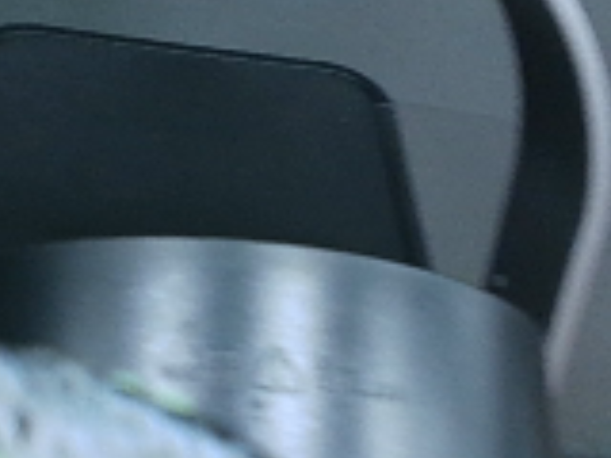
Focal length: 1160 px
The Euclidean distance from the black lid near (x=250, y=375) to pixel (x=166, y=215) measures 6 in.
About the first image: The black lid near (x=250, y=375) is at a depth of 6 in.
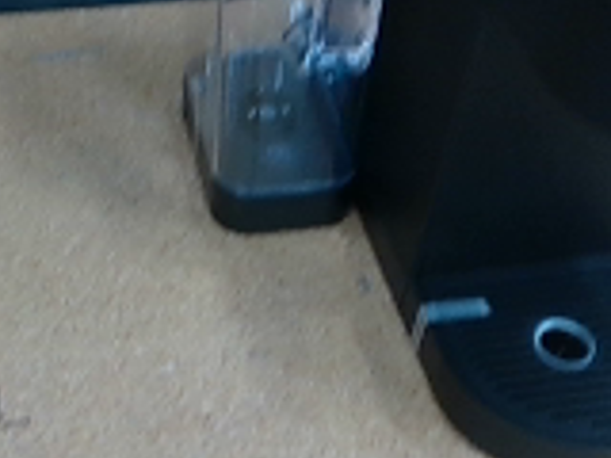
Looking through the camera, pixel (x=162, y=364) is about 22 in away.
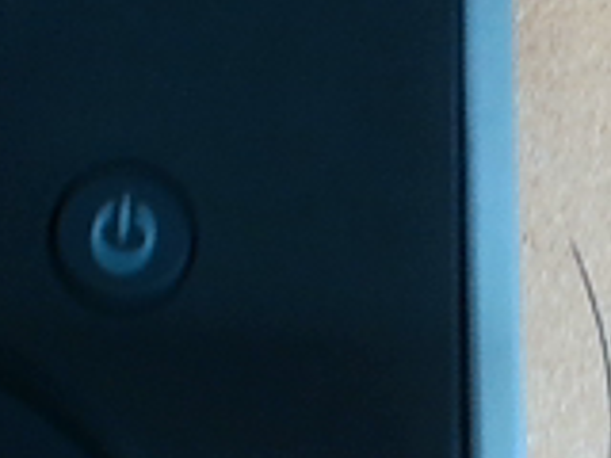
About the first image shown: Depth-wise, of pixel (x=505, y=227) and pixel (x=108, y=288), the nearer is pixel (x=108, y=288).
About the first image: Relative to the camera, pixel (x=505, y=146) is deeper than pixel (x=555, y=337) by 14 in.
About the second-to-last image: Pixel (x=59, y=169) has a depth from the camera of 25 in.
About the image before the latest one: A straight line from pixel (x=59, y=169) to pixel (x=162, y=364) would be 6 in long.
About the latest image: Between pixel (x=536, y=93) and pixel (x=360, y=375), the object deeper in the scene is pixel (x=536, y=93).
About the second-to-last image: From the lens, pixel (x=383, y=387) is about 22 in away.
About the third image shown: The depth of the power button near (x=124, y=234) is 4 in.
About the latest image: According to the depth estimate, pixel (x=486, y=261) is 4 in from the camera.
